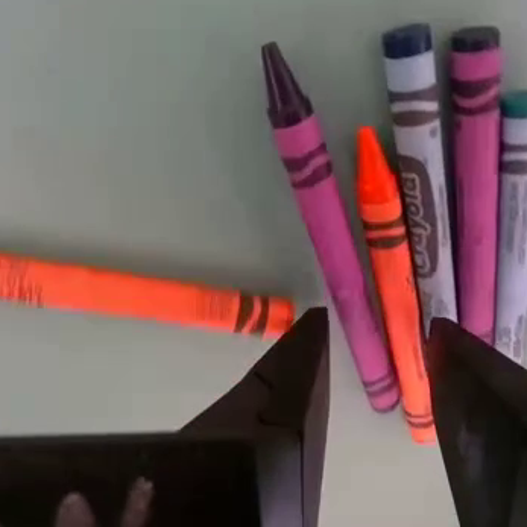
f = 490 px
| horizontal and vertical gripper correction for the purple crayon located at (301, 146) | 1.6 cm left; 4.3 cm up |
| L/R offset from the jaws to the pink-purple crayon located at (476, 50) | 1.4 cm right |
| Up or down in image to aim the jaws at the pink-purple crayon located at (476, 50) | up |
